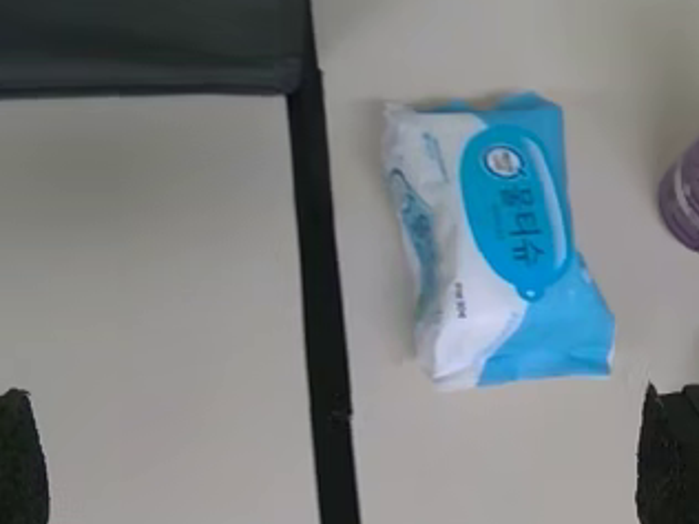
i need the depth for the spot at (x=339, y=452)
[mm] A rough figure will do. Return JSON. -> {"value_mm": 386}
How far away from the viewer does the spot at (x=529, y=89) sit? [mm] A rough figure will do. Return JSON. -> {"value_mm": 466}
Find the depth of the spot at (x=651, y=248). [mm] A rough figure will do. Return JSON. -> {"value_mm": 440}
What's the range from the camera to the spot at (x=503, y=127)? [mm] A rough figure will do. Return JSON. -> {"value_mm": 398}
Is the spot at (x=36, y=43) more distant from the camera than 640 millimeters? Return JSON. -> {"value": false}
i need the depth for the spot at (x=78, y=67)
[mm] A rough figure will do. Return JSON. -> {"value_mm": 427}
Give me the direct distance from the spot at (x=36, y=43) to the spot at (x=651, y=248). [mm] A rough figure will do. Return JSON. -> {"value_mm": 310}
